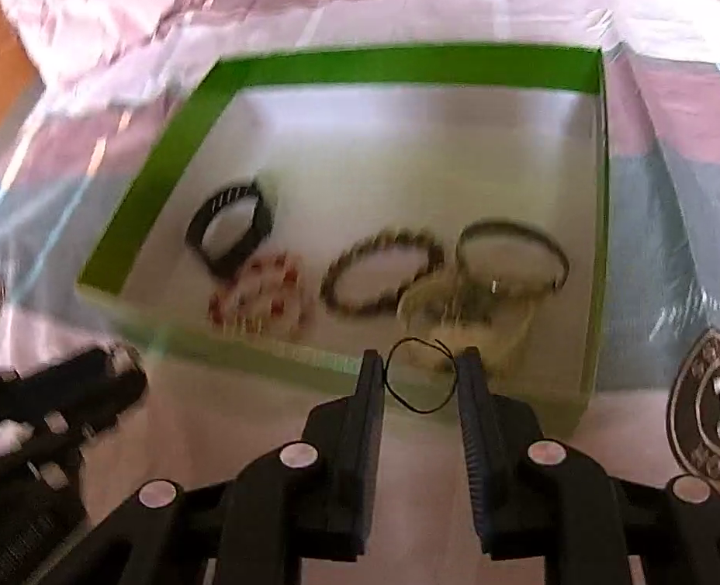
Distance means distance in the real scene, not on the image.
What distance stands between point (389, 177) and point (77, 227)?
300 mm

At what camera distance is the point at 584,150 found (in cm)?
27.0

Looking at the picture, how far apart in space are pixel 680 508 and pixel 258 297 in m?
0.254

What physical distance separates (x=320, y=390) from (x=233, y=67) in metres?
0.242

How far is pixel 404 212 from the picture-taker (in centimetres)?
28.9

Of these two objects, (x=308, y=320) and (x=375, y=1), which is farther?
(x=375, y=1)

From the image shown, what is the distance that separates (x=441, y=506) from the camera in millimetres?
204

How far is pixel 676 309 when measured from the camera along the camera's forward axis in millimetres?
204

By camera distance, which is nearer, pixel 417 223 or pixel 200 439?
pixel 200 439

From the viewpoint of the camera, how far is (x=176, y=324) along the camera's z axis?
212mm

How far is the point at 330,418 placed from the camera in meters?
0.099

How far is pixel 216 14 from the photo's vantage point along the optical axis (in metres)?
0.533

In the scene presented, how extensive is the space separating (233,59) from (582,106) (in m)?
0.248

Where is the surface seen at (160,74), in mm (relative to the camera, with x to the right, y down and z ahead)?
(-245, -247, 489)

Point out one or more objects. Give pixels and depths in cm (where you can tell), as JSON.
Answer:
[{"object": "braided brown bracelet", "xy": [382, 272]}, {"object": "green box", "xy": [604, 202], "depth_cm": 17.8}, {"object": "black band", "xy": [232, 221]}, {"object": "red-and-white bracelet", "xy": [260, 298]}]

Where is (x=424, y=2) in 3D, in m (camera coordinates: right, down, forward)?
(0.058, -0.291, 0.416)

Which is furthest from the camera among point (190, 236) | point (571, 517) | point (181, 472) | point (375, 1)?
point (375, 1)

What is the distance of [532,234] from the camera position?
252 mm
